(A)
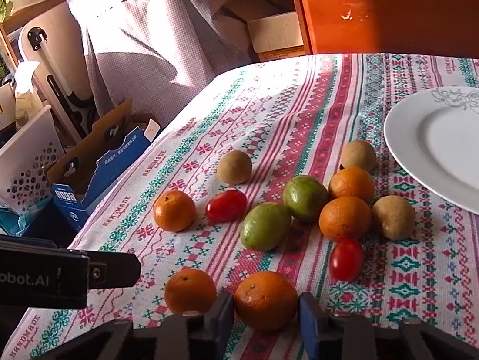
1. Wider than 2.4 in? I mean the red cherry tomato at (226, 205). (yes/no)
No
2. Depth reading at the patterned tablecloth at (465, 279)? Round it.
Approximately 6 in
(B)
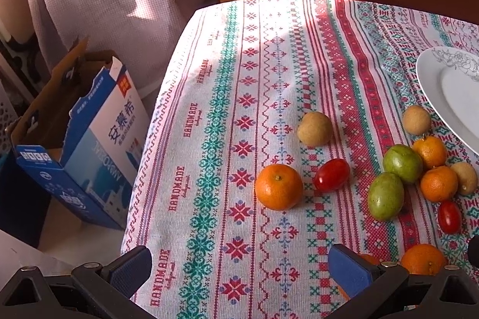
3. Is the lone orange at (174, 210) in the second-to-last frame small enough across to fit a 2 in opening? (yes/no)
Yes
